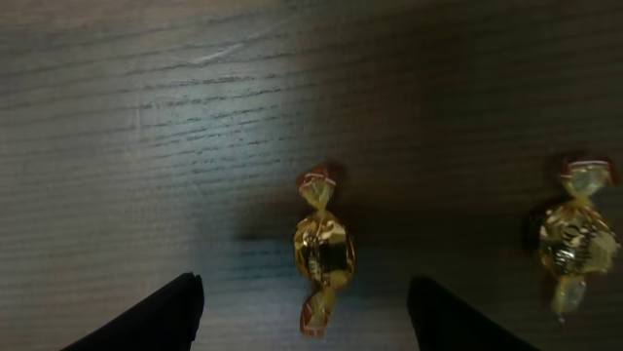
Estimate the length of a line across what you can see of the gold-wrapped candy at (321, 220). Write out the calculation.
Physical span ≈ 5.3 cm
Endpoints: (318, 166), (329, 317)
Span in the image = sqrt((329 - 318)^2 + (317 - 166)^2) = 151 px
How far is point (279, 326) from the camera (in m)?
0.12
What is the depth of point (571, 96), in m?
0.10
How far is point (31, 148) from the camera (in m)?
0.11
